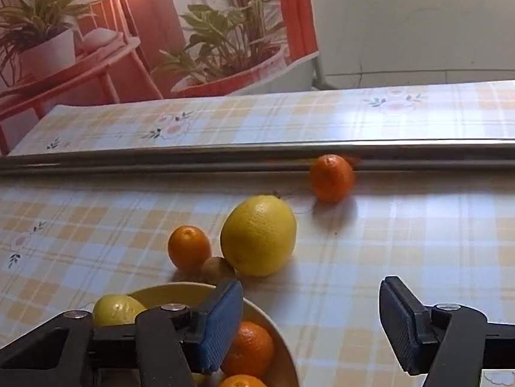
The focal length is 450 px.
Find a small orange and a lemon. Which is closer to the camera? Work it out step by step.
Small orange: at (332, 175), depth: about 37.0 cm
Lemon: at (259, 232), depth: about 31.6 cm
Depths: 31.6 < 37.0
Closer: lemon
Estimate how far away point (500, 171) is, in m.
0.372
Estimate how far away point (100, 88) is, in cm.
100.2
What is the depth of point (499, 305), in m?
0.278
